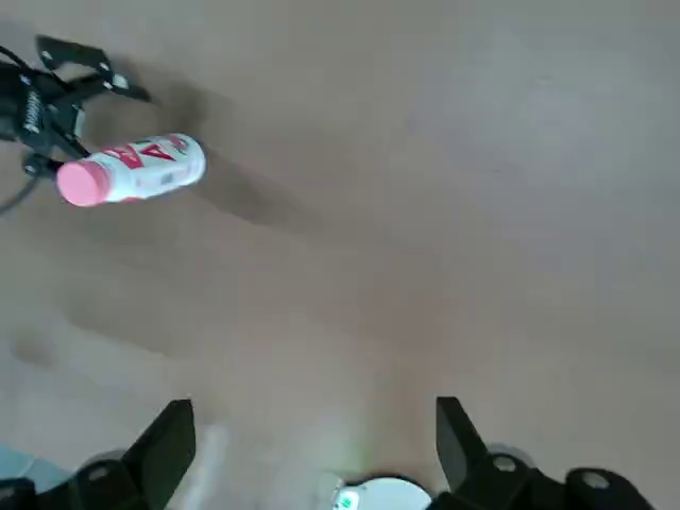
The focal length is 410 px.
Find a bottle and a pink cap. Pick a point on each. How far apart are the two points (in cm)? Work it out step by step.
Bottle: pixel (150, 167), depth ≈ 42.8 cm
Pink cap: pixel (83, 183), depth ≈ 36.2 cm
Difference in the image plane ≈ 4.1 cm
Depth difference = 42.8 − 36.2 = 6.6 cm
Distance = √(difference in the image plane² + depth difference²) = √(4.1² + 6.6²) = 7.8 cm
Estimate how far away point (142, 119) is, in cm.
53.9
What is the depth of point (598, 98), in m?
0.465
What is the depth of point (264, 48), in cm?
49.2
